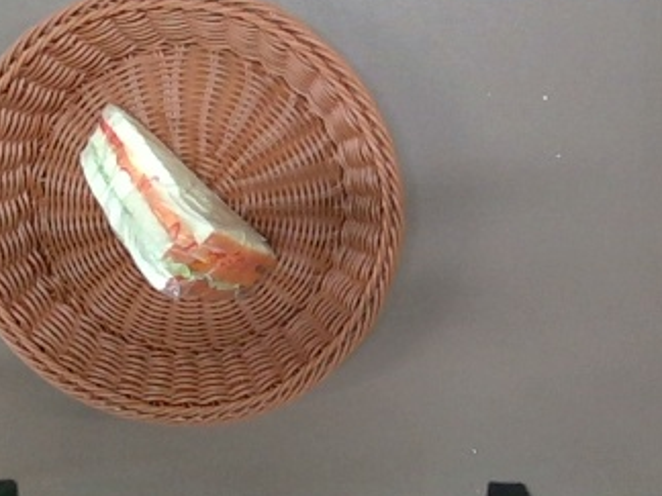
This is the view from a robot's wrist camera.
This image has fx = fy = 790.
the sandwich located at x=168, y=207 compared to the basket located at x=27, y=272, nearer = the sandwich
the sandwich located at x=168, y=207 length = 139 millimetres
